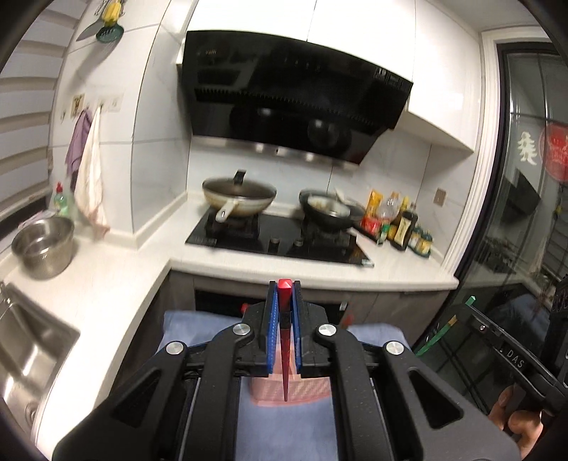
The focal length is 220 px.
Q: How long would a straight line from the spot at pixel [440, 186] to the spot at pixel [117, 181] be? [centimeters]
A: approx. 157.8 centimeters
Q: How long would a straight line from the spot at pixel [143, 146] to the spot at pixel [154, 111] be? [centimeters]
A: approx. 13.4 centimeters
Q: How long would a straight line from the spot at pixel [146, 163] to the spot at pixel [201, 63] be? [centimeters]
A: approx. 42.2 centimeters
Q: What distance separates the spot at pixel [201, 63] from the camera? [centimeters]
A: approx. 58.7 centimeters
